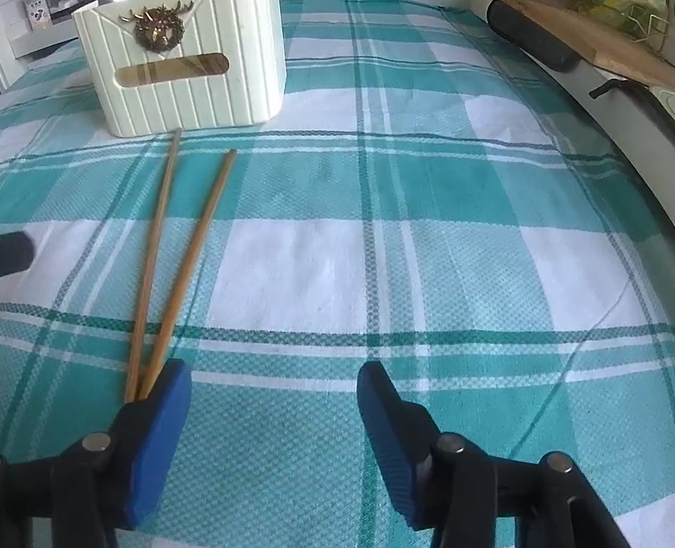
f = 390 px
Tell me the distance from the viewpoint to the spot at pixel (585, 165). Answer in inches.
10.8 in.
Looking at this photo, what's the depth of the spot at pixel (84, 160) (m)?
0.266 m.
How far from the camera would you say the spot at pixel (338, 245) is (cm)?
21.1 cm.
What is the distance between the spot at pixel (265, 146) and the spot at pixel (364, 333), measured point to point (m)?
0.166 m.
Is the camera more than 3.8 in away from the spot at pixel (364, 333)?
Yes.
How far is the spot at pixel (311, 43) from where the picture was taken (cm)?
42.4 cm.
